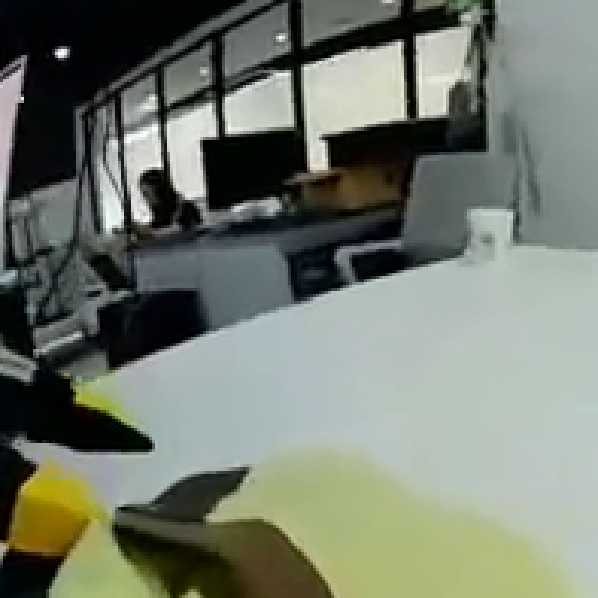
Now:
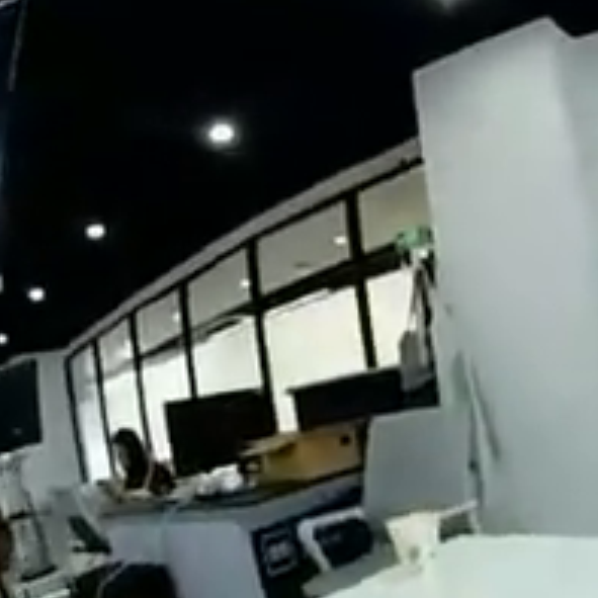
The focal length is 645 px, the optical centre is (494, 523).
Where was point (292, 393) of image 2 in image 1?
[327, 138]
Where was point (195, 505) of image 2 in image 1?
[231, 231]
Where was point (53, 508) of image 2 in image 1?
[68, 256]
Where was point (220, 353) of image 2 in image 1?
[251, 104]
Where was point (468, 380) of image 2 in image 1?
[516, 134]
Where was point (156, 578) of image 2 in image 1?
[184, 304]
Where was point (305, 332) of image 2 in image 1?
[344, 84]
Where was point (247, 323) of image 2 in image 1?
[281, 76]
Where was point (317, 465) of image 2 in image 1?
[358, 198]
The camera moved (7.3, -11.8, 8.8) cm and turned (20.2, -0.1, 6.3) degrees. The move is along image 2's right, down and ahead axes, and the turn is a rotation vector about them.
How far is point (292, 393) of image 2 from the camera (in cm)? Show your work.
In image 1: (327, 138)
Lens distortion: too large to triangulate
Depth ~ 398.6 cm
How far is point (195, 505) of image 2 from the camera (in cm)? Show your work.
In image 1: (231, 231)
Lens distortion: too large to triangulate
Depth ~ 226.8 cm
